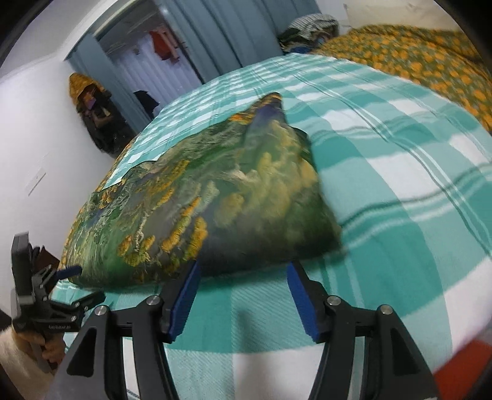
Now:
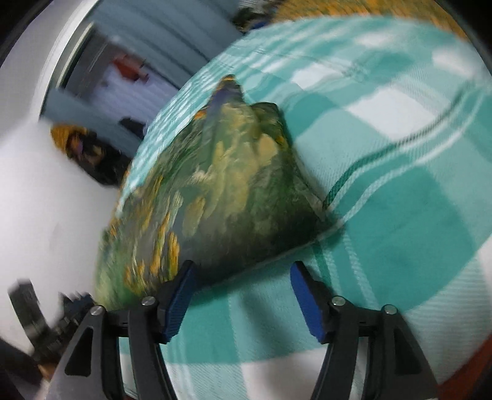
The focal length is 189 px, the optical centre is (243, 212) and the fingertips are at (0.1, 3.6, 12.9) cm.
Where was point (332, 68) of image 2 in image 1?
[363, 119]
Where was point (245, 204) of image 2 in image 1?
[284, 213]
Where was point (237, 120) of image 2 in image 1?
[285, 139]
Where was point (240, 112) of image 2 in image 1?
[287, 133]
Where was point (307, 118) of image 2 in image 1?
[333, 156]
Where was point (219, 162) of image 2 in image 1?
[263, 170]
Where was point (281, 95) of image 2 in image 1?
[312, 127]
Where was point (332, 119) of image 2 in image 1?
[354, 165]
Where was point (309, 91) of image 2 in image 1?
[339, 132]
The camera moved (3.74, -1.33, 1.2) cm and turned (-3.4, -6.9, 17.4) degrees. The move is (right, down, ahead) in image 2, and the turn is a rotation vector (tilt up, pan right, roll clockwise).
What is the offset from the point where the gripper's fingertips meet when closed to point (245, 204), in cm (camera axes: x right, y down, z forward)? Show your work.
In image 1: (284, 213)
Lens distortion: small
Without the rotation = (284, 213) rotated by (3.4, 6.9, -17.4) degrees = (305, 185)
Disparity in x = 305 − 245 = 60 px
Pixels from centre = 305 − 243 = 62 px
Depth = (focal length × move right − pixels from centre × move ahead) / disparity = (189 × 3.74 − 62 × 1.2) / 60 = (706.86 − 74.4) / 60 = 632.46 / 60 = 10.5 cm
Right of the camera = (x − centre x) × depth / focal length = (245 − 243) × 10.5 / 189 = 0.1 cm
Down from the camera = (y − centre y) × depth / focal length = (204 − 212) × 10.5 / 189 = -0.4 cm
From the fingertips = (right, down, depth) − fingertips = (0.1, -0.4, 10.5) − (0.1, 3.6, 12.9) = (0.0, -4.0, -2.4) cm
Between the fingers? no
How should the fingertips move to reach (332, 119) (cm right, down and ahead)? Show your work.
In image 1: (354, 165)
Lens distortion: too large to triangulate
Estimated depth ≈ 14.4 cm
Right of the camera ≈ 8.2 cm
Down from the camera ≈ -8.6 cm
From the fingertips = (right, down, depth) − fingertips = (8.2, -8.6, 14.4) − (0.1, 3.6, 12.9) = (8.1, -12.2, 1.5) cm
Between the fingers? no
